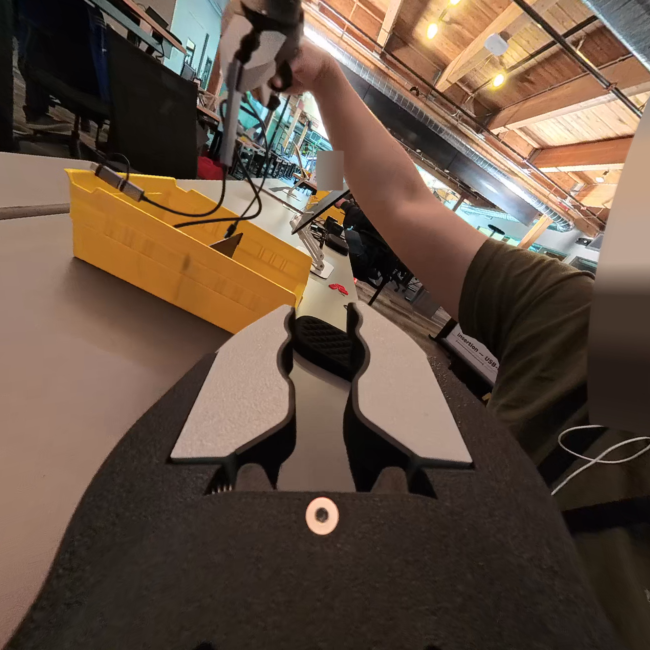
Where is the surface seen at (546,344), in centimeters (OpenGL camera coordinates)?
(27.3, -2.4, -33.6)

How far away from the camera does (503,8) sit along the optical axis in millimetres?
3163

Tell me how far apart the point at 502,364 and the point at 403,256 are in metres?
0.213

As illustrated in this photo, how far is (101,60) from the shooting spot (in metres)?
2.067

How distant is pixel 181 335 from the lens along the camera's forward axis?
0.329 meters

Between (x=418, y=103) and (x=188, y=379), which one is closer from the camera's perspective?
(x=188, y=379)

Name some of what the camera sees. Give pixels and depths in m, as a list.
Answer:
- hub (230, 112): 0.323 m
- bin (168, 260): 0.328 m

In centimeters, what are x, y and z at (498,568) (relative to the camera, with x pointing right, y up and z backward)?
(2.8, -3.9, -4.3)

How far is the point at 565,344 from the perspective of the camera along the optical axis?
322mm

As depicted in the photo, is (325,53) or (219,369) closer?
(219,369)

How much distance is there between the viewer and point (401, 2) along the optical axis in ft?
11.050

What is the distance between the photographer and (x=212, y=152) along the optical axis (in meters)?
4.432

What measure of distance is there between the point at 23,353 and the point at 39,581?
6.61 inches

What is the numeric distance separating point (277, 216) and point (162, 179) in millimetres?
976

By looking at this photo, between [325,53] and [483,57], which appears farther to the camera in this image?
[483,57]

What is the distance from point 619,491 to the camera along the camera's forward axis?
253mm

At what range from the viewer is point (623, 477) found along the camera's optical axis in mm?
254

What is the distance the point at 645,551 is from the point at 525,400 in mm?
152
